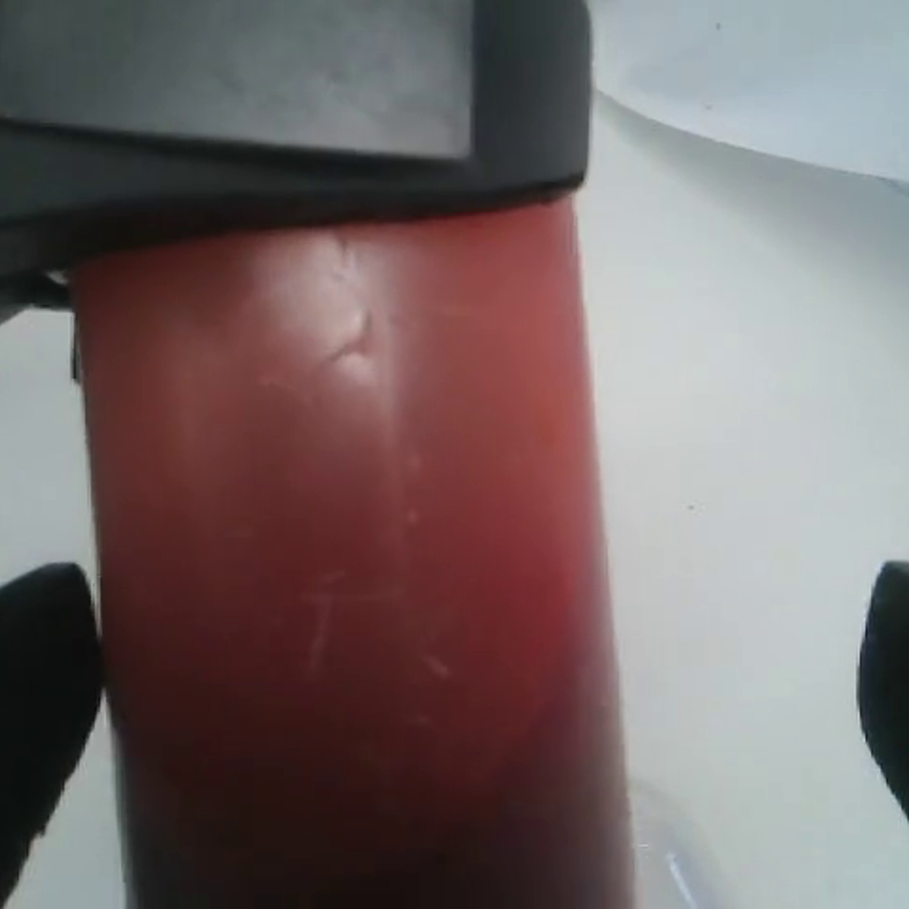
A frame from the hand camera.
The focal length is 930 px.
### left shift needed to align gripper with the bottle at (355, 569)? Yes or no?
yes

